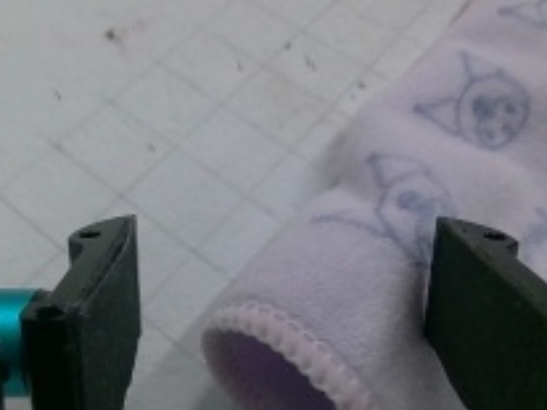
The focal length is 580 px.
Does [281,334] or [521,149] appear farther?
[521,149]

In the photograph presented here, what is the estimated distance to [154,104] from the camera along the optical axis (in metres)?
0.157

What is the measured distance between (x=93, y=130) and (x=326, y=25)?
0.080 metres

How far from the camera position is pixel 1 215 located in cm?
13.3

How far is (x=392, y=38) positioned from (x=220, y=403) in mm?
122

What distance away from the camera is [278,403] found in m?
0.094

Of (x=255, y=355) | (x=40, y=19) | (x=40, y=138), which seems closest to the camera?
(x=255, y=355)

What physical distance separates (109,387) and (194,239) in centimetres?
6.1

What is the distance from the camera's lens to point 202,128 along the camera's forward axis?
0.154 m

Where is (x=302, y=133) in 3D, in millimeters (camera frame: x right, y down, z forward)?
(7, -19, 157)

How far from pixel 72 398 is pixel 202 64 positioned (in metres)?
0.118

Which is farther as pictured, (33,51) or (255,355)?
(33,51)

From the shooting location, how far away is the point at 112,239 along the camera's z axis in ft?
0.289

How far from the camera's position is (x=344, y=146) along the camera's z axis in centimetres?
14.6

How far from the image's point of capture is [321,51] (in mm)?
175

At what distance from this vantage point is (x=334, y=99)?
0.165 meters

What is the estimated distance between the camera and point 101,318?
0.248 feet

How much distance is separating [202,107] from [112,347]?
92 mm

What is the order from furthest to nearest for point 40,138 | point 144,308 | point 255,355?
point 40,138 → point 144,308 → point 255,355

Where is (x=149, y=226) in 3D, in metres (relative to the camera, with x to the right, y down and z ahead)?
(-0.030, 0.005, 0.136)

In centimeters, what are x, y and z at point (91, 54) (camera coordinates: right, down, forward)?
(-5.3, -4.4, 16.5)

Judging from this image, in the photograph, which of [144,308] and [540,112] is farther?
[540,112]
